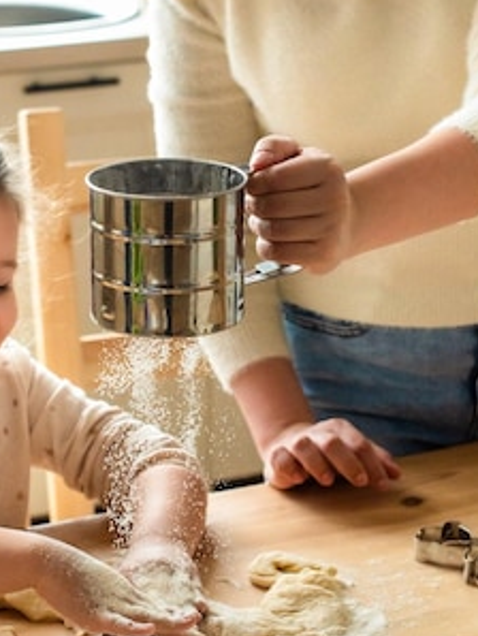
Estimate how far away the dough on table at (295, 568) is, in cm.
138.8
